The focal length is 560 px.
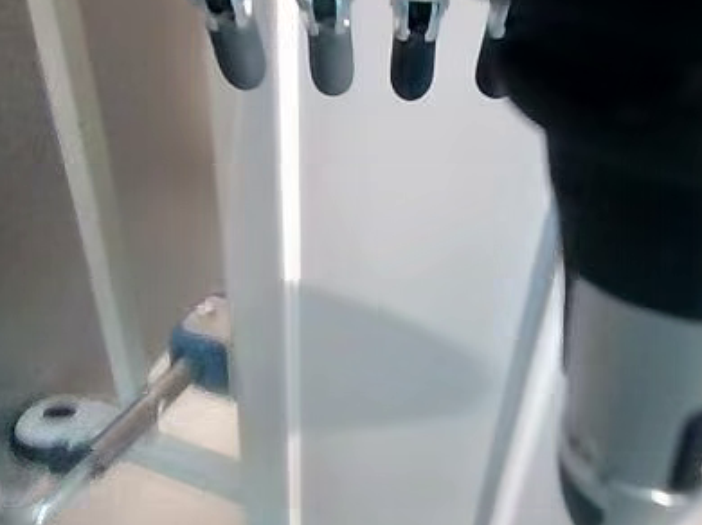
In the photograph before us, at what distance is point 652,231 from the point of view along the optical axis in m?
0.060

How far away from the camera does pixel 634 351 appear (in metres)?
0.070

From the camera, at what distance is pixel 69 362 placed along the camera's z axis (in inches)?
29.22

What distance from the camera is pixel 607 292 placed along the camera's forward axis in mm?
69

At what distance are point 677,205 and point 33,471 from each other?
33.10 inches

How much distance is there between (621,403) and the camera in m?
0.075

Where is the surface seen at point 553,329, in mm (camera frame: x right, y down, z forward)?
(85, 28, 230)

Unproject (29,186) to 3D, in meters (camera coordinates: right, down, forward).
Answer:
(-0.350, -0.083, 0.655)

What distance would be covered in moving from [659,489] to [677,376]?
0.023m

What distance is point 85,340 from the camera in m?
0.756

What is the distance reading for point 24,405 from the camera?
2.310ft

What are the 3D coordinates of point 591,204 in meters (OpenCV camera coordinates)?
(0.028, -0.007, 0.064)

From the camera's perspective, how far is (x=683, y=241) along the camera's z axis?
58mm

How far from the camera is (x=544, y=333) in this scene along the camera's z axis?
23.2 centimetres

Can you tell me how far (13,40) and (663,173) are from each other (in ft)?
2.299
